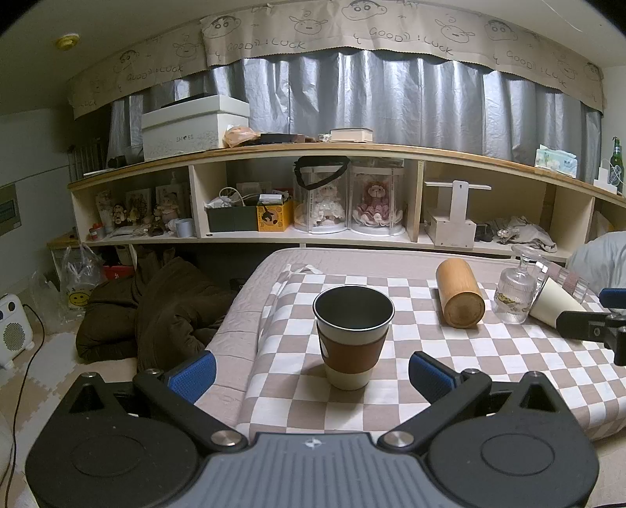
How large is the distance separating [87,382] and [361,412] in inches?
10.78

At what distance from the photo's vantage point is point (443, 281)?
0.444 metres

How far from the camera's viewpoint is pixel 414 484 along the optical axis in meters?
0.045

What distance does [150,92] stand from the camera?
958mm

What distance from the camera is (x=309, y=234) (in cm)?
89.4

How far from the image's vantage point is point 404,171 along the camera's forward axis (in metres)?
0.813

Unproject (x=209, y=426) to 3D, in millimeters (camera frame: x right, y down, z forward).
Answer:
(-27, 36, 65)

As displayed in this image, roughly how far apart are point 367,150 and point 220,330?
1.922 ft

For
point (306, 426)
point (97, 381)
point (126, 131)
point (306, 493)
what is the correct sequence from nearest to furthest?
1. point (306, 493)
2. point (97, 381)
3. point (306, 426)
4. point (126, 131)

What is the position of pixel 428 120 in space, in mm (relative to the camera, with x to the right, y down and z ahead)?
(434, -617, 919)

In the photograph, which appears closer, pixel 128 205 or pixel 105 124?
pixel 128 205

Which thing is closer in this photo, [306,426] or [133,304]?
[306,426]

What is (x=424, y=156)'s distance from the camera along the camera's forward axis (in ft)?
2.302

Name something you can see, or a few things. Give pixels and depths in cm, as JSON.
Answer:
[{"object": "sleeved cup", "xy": [352, 338], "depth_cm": 27.0}, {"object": "long shelf", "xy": [313, 151], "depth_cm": 74.8}]

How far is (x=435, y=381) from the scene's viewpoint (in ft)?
0.350

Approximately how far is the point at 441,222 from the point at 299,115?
2.259ft

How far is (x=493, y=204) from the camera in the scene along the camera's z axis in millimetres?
935

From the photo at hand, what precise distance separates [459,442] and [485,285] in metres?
0.571
